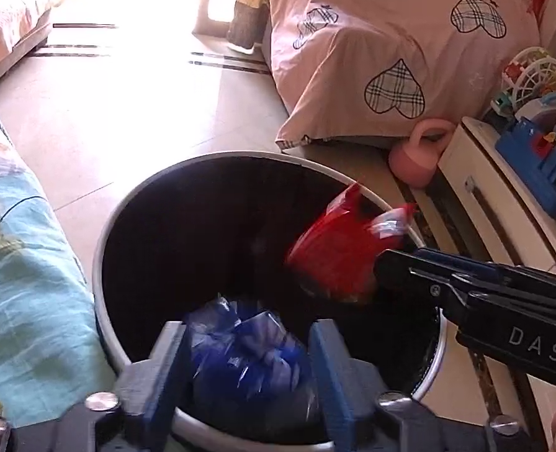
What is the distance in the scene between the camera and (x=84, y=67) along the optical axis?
1432mm

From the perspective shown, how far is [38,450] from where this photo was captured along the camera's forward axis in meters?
0.060

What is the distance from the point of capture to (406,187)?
50.21 inches

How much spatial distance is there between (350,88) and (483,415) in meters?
0.937

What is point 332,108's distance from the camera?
109.0 cm

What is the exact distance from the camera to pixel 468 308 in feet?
0.390

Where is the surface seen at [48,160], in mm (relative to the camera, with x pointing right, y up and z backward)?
(-669, 197, -968)

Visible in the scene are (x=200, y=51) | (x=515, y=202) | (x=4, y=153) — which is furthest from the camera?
(x=200, y=51)

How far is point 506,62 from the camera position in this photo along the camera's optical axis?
978mm

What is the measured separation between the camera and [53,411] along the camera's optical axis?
0.432 feet

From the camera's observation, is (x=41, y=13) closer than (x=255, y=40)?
Yes

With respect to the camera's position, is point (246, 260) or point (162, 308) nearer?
point (162, 308)

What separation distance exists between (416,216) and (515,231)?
1.236 ft

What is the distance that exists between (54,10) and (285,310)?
196.6cm

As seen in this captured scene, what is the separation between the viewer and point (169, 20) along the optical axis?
209.2 centimetres

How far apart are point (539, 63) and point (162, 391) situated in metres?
1.265

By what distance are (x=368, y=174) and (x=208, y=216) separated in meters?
1.058

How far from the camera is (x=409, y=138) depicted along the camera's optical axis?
1.217 meters

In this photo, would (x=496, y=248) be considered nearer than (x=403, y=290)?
No

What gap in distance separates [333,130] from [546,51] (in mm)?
770

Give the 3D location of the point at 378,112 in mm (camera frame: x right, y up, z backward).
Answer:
(313, 350, -1122)

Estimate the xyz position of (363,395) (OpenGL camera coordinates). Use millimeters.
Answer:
(21, -39, -82)

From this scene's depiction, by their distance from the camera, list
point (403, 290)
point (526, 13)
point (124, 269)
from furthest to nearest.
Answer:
point (526, 13), point (124, 269), point (403, 290)
